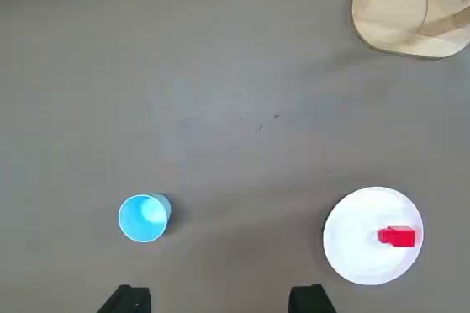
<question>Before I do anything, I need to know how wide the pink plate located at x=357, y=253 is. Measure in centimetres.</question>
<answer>18.8 cm</answer>
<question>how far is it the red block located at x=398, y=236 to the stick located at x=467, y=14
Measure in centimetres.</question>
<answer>37.9 cm</answer>
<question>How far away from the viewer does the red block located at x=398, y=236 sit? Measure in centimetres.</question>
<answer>57.4 cm</answer>
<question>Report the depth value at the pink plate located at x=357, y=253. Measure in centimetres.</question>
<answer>59.9 cm</answer>
